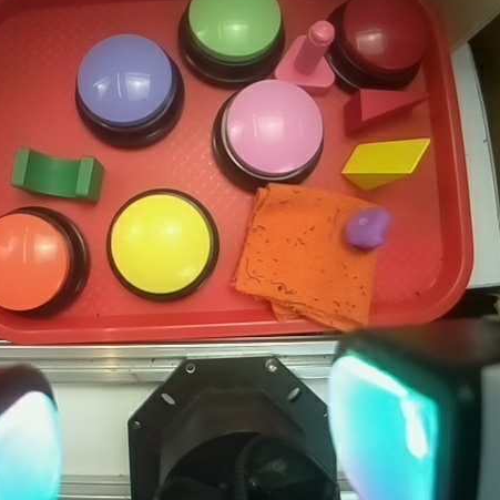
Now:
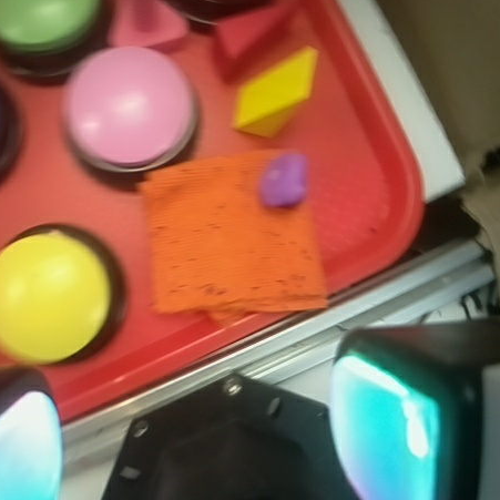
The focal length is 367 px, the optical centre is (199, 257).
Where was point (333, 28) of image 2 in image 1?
[446, 125]
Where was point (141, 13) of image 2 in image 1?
[305, 60]
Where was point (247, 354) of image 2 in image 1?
[288, 347]
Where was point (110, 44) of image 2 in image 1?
[273, 74]
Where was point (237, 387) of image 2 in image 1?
[273, 367]
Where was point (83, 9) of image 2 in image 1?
[264, 41]
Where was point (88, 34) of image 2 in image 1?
[257, 60]
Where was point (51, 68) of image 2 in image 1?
[219, 74]
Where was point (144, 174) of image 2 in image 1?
[264, 182]
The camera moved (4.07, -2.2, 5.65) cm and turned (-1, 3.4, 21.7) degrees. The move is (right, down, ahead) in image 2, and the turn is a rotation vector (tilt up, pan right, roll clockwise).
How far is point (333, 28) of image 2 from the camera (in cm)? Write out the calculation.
In image 1: (446, 125)
Lens distortion: too large to triangulate
Depth ≈ 23.8 cm
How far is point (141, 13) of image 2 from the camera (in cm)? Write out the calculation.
In image 1: (305, 60)
Lens distortion: too large to triangulate
Depth ≈ 21.6 cm
